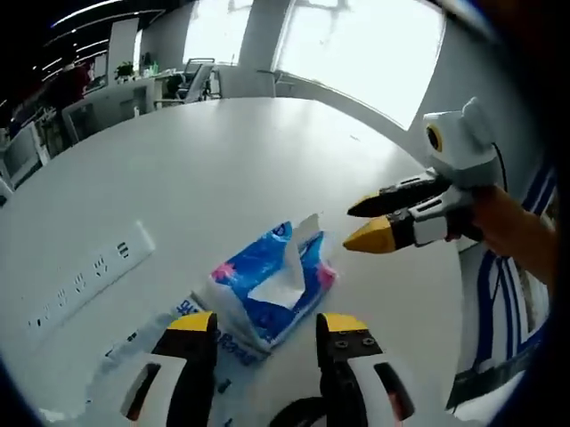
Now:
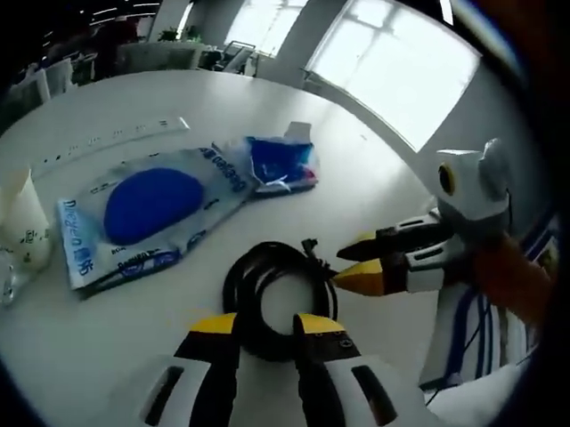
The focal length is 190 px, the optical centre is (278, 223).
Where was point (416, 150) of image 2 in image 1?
[405, 128]
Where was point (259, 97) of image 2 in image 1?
[229, 143]
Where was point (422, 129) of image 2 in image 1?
[407, 105]
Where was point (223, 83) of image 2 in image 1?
[183, 132]
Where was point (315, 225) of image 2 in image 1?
hidden
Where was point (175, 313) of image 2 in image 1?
out of view
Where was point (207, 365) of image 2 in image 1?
on the gripper
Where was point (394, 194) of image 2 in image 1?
hidden
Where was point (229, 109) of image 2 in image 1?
[195, 188]
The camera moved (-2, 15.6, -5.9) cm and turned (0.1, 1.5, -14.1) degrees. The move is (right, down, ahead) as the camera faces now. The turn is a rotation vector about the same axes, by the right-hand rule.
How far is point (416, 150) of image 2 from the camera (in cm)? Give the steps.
Same point in image 1: (405, 128)
Lens distortion: too large to triangulate
Depth ~ 144.6 cm
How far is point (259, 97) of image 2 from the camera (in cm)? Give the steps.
Same point in image 1: (229, 143)
Lens distortion: too large to triangulate
Depth ~ 45.3 cm
